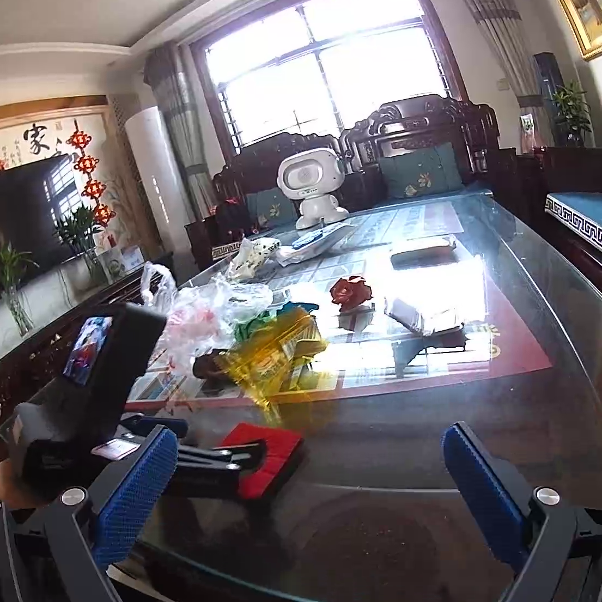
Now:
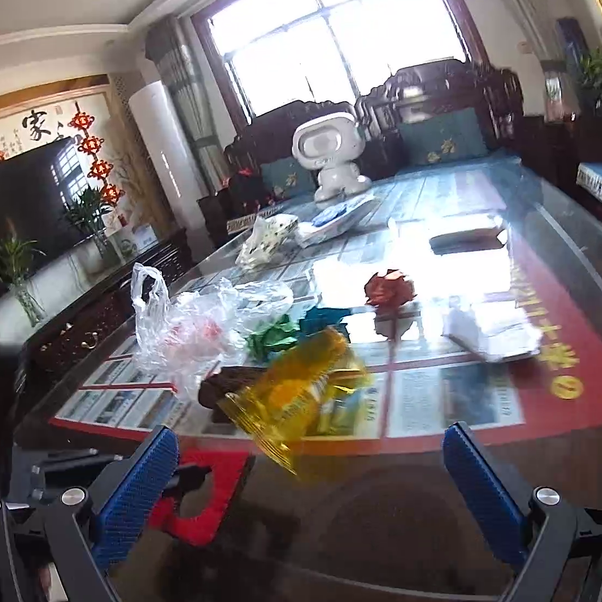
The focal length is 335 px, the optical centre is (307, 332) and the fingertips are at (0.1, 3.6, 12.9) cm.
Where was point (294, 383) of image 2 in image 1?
[270, 351]
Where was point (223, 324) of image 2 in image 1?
[217, 311]
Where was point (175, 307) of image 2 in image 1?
[178, 296]
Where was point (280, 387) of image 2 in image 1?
[259, 355]
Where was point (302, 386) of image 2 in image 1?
[277, 354]
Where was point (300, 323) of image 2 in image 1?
[276, 314]
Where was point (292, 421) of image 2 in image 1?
[269, 381]
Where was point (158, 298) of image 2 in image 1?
[166, 288]
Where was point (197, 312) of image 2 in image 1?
[197, 299]
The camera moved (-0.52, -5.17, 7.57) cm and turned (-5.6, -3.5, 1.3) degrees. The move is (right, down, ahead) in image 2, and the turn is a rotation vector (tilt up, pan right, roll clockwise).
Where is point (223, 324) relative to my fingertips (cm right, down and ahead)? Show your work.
In image 1: (217, 311)
Lens distortion: small
Corrected for the turn = (217, 311) rotated by (5.6, 3.5, -1.3) degrees = (237, 280)
Parallax in y = 280 - 324 = -44 px
Pixels from centre = 280 - 332 = -52 px
Depth = (focal length * move down - pixels from centre * move ahead) / parallax = (335 * (-5.17) - (-52) * 7.57) / (-44) = (-1731.95 - (-393.64)) / (-44) = -1338.31 / (-44) = 30.4 cm
Right of the camera ≈ -7.8 cm
Down from the camera ≈ -0.7 cm
Offset = (right, down, depth) - fingertips = (-7.8, -0.7, 30.4) - (0.1, 3.6, 12.9) = (-7.9, -4.3, 17.5) cm
Between the fingers? no
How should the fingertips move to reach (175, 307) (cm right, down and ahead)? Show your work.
In image 1: (178, 296)
Lens distortion: small
Corrected for the turn = (178, 296) rotated by (5.6, 3.5, -1.3) degrees = (198, 266)
Parallax in y = 266 - 307 = -41 px
Pixels from centre = 266 - 332 = -66 px
Depth = (focal length * move down - pixels from centre * move ahead) / parallax = (335 * (-5.17) - (-66) * 7.57) / (-41) = (-1731.95 - (-499.62)) / (-41) = -1232.33 / (-41) = 30.1 cm
Right of the camera ≈ -12.5 cm
Down from the camera ≈ -2.4 cm
Offset = (right, down, depth) - fingertips = (-12.5, -2.4, 30.1) - (0.1, 3.6, 12.9) = (-12.6, -6.0, 17.2) cm
Between the fingers? no
